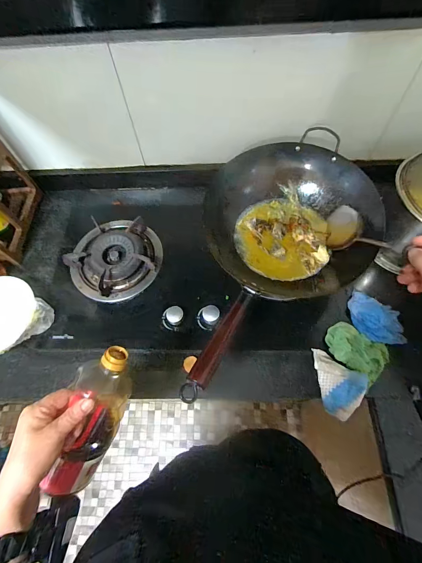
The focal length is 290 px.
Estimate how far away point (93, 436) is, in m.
0.39
